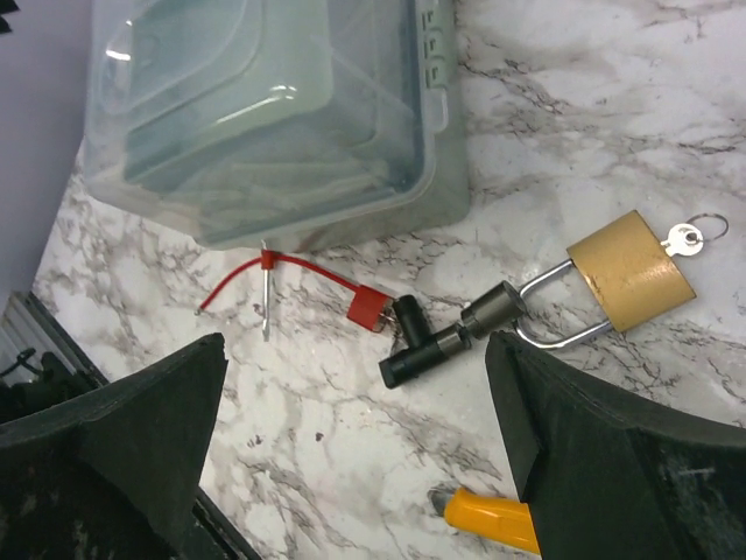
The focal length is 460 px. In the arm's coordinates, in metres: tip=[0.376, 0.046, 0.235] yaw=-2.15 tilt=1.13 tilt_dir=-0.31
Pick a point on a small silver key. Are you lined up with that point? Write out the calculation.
Small silver key: at (684, 242)
Going straight down, the gripper lands at: (523, 357)
Error right in the picture ≈ 0.110 m
Error up in the picture ≈ 0.069 m
Picture right, in the arm's axes = (cos(yaw), sin(yaw)) = (cos(-2.15), sin(-2.15)) = (-0.547, -0.837)
Picture up, in the arm's axes = (-sin(yaw), cos(yaw)) = (0.837, -0.547)
Move = error right × picture right + error up × picture up = 0.110 × (-0.547, -0.837) + 0.069 × (0.837, -0.547) = (-0.002, -0.130) m
Goal = tip + move = (0.376, 0.046) + (-0.002, -0.130) = (0.374, -0.084) m
Length of the move = √((-0.002)² + (-0.130)²) = 0.130 m
Lined up (within 0.02 m)? 0.130 ≥ 0.02, so no
